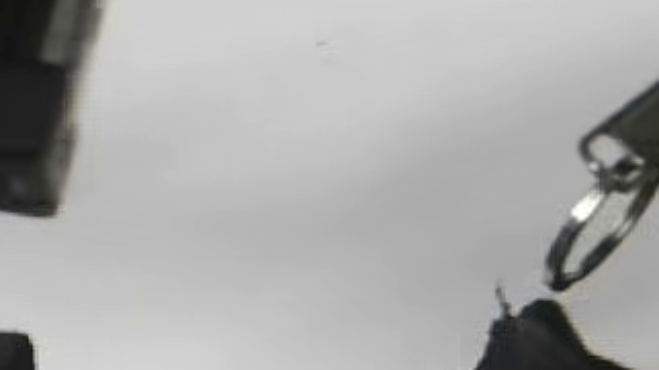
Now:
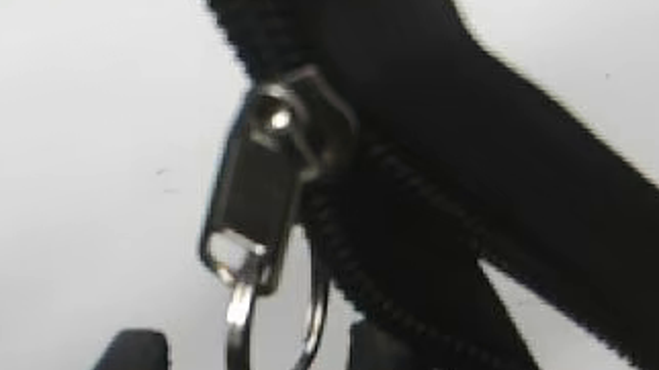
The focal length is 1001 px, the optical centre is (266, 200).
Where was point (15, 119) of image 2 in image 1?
out of view
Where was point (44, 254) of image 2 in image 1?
[230, 117]
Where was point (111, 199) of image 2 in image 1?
[300, 79]
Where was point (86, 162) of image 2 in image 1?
[281, 40]
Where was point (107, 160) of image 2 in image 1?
[301, 42]
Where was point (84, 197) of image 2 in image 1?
[275, 72]
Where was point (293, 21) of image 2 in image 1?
out of view
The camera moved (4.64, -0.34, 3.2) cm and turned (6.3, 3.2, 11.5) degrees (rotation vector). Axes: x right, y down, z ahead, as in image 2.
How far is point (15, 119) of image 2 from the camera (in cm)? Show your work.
Match in image 1: out of view, so can't triangulate
Estimated depth: about 44.2 cm
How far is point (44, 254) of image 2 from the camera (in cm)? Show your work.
Match in image 1: (230, 117)
Lens distortion: small
With the camera's turn undone = (230, 117) rotated by (-6.3, -3.2, -11.5) degrees = (169, 241)
Parallax in x = 169 - 44 = 125 px
Pixels from centre = 169 - 266 = -97 px
Depth = (focal length * move right - pixels from centre * move ahead) / parallax = (1001 * 4.64 - (-97) * 3.2) / 125 = (4644.64 - (-310.4)) / 125 = 4955.04 / 125 = 39.6 cm
